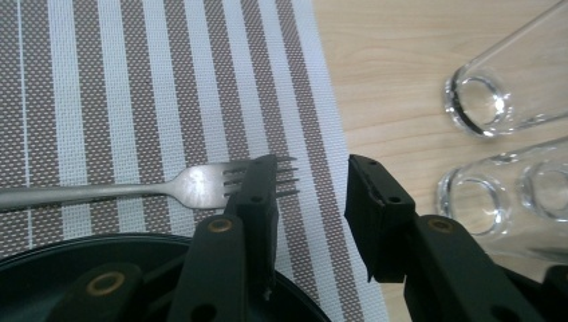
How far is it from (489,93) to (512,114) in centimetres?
1.9

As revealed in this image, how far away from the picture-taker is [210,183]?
0.498 feet

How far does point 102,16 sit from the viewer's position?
0.515ft

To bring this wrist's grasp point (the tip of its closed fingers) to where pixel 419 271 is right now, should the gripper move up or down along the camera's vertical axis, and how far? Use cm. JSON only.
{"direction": "down", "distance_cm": 1.9}

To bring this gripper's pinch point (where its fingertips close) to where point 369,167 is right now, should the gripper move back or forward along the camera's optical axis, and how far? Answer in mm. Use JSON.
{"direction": "back", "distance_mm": 19}

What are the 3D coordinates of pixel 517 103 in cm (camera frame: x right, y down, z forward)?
(14.2, -3.5, 17.6)

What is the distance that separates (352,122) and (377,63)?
5.0 centimetres

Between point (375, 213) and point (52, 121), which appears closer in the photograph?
point (375, 213)

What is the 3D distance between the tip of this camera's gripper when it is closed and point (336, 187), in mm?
63

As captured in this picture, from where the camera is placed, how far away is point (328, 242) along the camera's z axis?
0.536 ft

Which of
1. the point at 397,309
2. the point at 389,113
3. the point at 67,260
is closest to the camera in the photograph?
the point at 67,260

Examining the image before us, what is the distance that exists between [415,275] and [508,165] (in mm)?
170

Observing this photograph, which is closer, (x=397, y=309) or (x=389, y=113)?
(x=397, y=309)

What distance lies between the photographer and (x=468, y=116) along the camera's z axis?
20.1cm

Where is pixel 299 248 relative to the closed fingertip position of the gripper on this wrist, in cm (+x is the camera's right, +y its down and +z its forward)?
(-0.1, 4.0, 4.5)

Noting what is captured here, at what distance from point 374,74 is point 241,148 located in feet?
0.349

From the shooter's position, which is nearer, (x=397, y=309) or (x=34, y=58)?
(x=34, y=58)

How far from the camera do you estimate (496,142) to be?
0.215 meters

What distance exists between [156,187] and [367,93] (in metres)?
0.141

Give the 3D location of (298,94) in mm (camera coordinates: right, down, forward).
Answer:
(8, -41, 179)

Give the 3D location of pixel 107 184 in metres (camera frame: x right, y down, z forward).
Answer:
(-0.085, 0.011, 0.140)

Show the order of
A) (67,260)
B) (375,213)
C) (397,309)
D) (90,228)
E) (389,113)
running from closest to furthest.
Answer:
(375,213), (67,260), (90,228), (397,309), (389,113)

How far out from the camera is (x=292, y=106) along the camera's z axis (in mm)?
176

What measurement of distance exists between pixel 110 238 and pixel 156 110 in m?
0.071

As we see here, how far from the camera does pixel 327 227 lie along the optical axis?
16.5 centimetres

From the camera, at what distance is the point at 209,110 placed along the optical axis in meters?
0.162

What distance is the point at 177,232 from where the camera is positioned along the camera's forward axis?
0.144 meters
